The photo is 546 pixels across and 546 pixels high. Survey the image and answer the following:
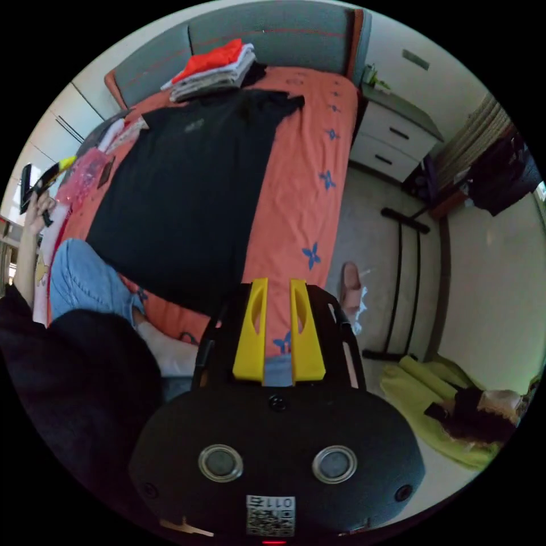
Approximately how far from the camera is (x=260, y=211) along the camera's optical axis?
1.149ft

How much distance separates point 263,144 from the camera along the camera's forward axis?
35.6 centimetres

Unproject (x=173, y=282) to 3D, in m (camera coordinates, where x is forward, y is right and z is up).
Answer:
(0.353, -0.250, -0.009)

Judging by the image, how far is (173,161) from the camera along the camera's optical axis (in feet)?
1.19

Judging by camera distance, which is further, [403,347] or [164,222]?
[403,347]

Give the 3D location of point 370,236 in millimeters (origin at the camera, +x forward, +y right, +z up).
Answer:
(1048, 720, 317)

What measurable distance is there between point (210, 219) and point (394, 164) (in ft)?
4.71

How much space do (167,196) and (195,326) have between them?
361mm

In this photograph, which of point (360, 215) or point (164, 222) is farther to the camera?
point (360, 215)

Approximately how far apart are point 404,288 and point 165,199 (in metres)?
1.50

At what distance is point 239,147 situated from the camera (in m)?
0.36

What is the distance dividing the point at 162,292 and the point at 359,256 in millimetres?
1145

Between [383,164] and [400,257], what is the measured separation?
30.57 inches

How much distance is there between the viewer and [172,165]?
362 mm

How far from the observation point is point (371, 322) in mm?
1004

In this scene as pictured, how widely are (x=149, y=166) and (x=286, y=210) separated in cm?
51.0

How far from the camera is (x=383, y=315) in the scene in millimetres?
1005

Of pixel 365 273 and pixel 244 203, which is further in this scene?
pixel 365 273

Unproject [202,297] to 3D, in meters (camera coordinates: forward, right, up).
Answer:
(0.354, -0.169, -0.045)

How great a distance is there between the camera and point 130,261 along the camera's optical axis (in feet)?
1.14

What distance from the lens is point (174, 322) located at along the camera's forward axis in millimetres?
356
